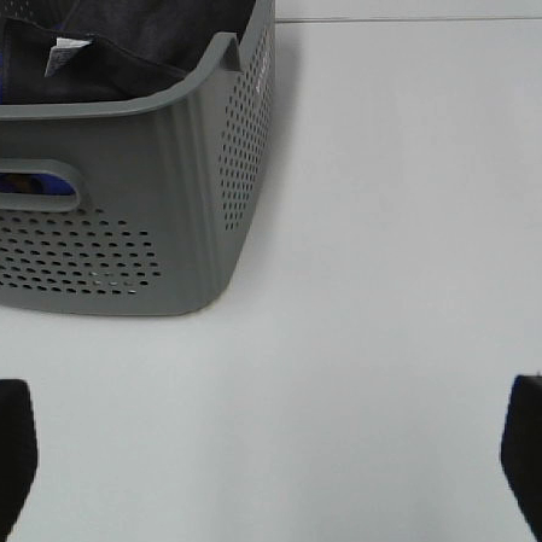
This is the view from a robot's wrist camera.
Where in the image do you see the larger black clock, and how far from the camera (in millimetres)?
I don't see the larger black clock anywhere in the frame.

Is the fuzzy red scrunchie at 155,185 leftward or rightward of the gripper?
I can't tell, because I don't see any fuzzy red scrunchie.

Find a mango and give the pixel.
I can't spot any mango.

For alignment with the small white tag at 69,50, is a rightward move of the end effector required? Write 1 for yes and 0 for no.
0

